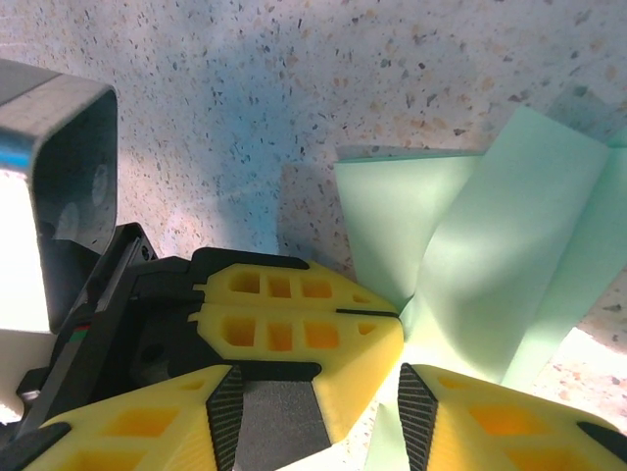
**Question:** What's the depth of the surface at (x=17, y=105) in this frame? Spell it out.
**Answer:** seven centimetres

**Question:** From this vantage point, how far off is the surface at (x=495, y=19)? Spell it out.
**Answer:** eight centimetres

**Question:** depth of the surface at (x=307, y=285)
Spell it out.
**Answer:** thirteen centimetres

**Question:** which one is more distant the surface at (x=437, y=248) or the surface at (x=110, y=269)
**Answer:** the surface at (x=110, y=269)

